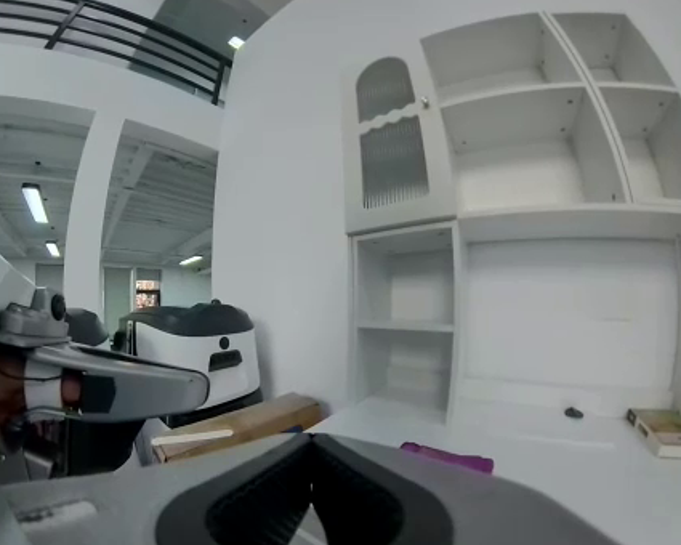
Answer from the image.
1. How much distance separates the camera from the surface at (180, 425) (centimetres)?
64.0
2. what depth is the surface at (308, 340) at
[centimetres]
101.8
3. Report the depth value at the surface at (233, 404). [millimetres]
847
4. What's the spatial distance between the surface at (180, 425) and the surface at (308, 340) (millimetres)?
617
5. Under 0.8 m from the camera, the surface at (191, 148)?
No.
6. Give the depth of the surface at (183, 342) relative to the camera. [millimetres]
736
